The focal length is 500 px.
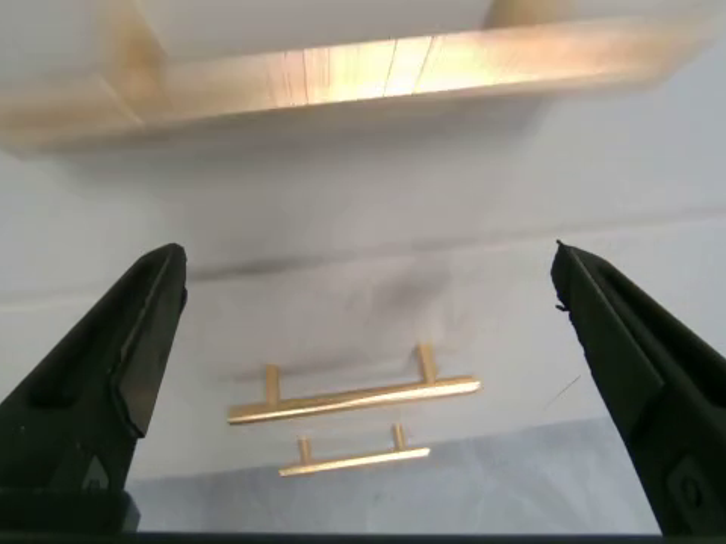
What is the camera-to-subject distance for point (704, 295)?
0.276 meters

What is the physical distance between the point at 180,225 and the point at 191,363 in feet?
0.342

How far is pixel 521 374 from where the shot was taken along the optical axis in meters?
0.335

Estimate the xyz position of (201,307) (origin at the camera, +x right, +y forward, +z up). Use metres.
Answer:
(-0.071, 0.214, -0.016)

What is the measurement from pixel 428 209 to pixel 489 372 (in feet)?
0.582

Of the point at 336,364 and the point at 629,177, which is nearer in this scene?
the point at 629,177

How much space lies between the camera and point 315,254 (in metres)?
0.193

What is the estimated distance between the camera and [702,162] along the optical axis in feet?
0.597

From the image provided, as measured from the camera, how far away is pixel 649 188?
18.9cm

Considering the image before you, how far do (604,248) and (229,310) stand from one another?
167 mm

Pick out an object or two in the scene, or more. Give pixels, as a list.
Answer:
- top handle (339, 76)

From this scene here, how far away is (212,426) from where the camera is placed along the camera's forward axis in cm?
33.9

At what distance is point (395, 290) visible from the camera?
0.222 metres

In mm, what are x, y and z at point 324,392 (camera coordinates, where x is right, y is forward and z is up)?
(-24, 308, -75)

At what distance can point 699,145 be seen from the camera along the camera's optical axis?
0.573 feet

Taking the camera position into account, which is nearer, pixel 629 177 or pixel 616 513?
pixel 629 177

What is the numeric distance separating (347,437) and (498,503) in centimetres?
35.4

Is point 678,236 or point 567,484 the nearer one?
point 678,236
